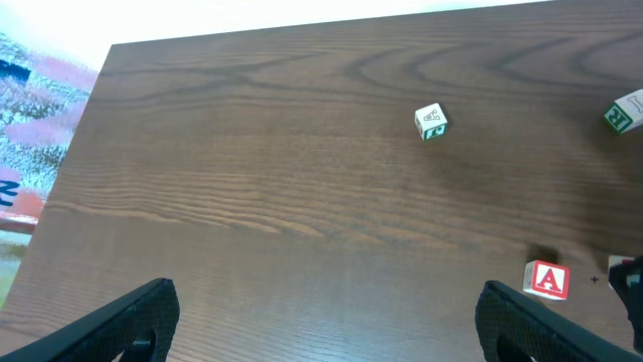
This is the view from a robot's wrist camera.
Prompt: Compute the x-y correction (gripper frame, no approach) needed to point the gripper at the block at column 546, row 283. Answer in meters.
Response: Right by 0.214 meters; down by 0.153 meters.

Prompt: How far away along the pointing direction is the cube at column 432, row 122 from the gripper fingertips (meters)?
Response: 0.318 meters.

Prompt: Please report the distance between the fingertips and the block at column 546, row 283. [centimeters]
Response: 31.1 centimeters.

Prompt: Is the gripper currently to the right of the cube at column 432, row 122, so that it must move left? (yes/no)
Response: No.

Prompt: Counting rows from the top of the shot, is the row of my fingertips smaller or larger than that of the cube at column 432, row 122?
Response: Larger.

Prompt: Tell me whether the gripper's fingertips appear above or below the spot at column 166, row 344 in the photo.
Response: Above.

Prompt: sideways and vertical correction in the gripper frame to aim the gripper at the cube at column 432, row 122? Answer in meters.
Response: Right by 0.132 meters; down by 0.038 meters.

